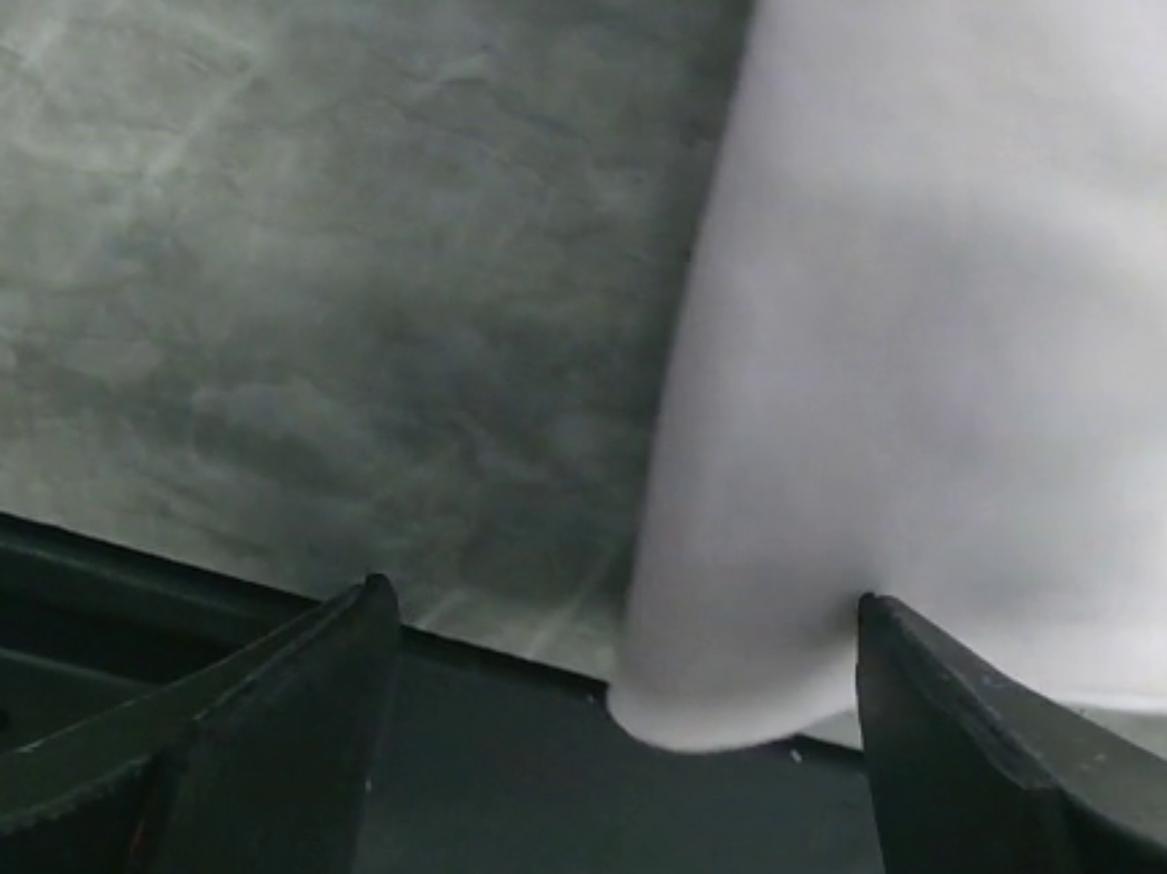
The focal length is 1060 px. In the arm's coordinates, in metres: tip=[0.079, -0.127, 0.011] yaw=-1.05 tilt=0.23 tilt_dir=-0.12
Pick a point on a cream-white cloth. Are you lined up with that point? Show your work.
Cream-white cloth: pixel (1106, 342)
Spot straight below the gripper: (620, 594)
Gap right in the image ≈ 0.065 m
Gap up in the image ≈ 0.037 m
Image right, in the arm's axes = (cos(yaw), sin(yaw)) = (cos(-1.05), sin(-1.05)) = (0.498, -0.867)
Image up, in the arm's axes = (-sin(yaw), cos(yaw)) = (0.867, 0.498)
Move = gap right × image right + gap up × image up = 0.065 × (0.498, -0.867) + 0.037 × (0.867, 0.498) = (0.064, -0.038) m
Goal = tip + move = (0.079, -0.127) + (0.064, -0.038) = (0.143, -0.165) m
Length of the move = √(0.064² + (-0.038)²) = 0.074 m
Lined up (within 0.02 m)? 0.074 ≥ 0.02, so no
